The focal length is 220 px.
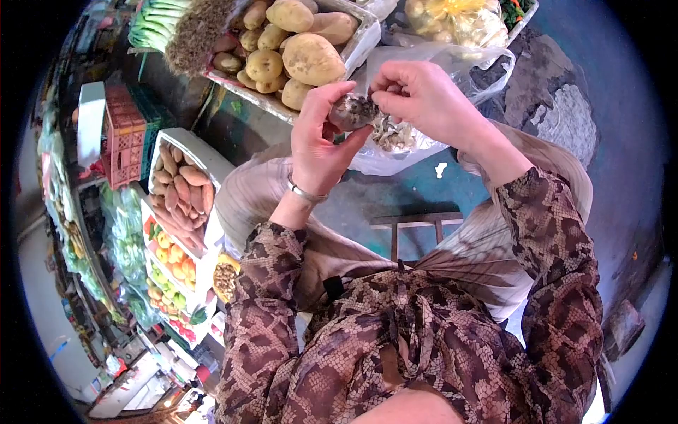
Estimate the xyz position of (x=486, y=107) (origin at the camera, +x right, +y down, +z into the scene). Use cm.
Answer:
(40.5, -30.5, 48.1)

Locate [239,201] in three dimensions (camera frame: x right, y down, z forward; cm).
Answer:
(-16.7, -1.7, 30.6)

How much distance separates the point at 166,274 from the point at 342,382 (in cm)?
118.1

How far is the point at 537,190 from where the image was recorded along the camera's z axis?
5.91 inches

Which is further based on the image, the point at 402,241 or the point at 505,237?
the point at 402,241

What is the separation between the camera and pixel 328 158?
23.3 cm

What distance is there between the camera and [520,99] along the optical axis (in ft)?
1.53

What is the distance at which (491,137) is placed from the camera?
0.16 metres

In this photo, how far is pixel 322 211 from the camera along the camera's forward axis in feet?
2.61

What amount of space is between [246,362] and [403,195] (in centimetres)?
63.7

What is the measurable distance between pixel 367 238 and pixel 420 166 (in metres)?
0.31

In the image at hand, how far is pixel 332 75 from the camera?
335 mm

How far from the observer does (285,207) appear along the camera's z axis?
26.7cm

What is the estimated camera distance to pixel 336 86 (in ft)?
0.68

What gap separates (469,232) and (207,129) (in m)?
1.14

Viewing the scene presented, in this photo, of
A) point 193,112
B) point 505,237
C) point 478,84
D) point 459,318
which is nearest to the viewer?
point 459,318

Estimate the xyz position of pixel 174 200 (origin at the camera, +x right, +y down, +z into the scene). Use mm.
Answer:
(-566, -39, 545)

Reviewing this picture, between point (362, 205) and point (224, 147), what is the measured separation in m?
0.68

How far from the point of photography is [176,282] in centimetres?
83.5

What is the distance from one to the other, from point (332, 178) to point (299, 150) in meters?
0.05

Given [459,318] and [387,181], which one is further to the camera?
[387,181]

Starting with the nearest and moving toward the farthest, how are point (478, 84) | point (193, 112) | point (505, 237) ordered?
point (505, 237)
point (478, 84)
point (193, 112)

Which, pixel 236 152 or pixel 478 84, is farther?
pixel 236 152
